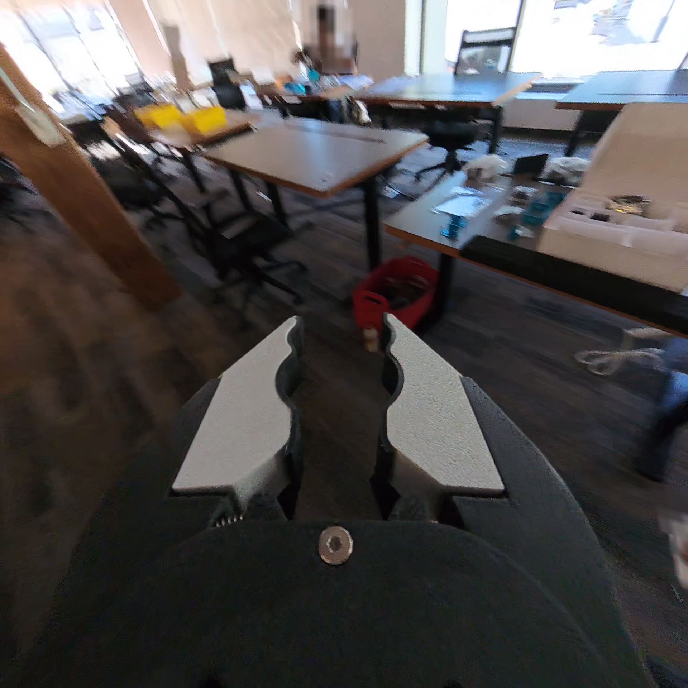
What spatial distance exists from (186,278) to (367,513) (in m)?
2.191

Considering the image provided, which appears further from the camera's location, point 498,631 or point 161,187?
point 161,187

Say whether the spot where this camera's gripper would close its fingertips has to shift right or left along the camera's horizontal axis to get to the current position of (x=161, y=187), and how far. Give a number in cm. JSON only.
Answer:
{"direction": "left", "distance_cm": 77.3}

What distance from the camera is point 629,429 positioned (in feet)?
3.810

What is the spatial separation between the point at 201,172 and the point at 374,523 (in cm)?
500.2

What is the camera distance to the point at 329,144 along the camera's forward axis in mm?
1627

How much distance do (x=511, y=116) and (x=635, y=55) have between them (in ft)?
3.325

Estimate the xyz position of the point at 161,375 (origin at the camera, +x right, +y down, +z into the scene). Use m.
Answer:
(-1.077, 0.185, 1.703)

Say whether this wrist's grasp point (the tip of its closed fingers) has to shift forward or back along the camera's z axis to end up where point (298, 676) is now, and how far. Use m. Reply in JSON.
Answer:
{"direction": "back", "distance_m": 0.115}

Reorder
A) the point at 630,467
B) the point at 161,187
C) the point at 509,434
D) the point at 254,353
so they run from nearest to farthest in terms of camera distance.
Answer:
the point at 509,434
the point at 254,353
the point at 630,467
the point at 161,187

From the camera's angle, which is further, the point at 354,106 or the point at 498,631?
the point at 354,106

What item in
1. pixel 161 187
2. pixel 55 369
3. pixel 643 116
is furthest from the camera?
pixel 55 369

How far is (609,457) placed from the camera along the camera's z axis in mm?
1107

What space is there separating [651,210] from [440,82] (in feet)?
7.172

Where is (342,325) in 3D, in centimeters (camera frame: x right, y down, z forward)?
(-1.0, -11.0, 175.9)

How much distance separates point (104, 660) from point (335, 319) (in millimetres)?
1781

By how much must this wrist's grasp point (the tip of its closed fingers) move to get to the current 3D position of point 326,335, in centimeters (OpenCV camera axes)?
(-10.1, -3.6, 157.0)

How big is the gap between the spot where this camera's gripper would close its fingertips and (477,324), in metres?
1.656

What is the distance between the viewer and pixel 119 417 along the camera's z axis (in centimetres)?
155.4

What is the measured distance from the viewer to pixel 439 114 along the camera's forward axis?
203.4 cm

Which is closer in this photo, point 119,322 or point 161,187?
point 161,187

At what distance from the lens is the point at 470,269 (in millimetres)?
1939

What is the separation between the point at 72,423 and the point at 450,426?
2.161 m

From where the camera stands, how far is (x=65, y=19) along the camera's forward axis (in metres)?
4.426

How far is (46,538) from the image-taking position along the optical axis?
1.208 m

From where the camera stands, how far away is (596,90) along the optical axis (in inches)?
63.58

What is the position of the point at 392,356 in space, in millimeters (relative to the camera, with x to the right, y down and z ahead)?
(17, 5, 102)
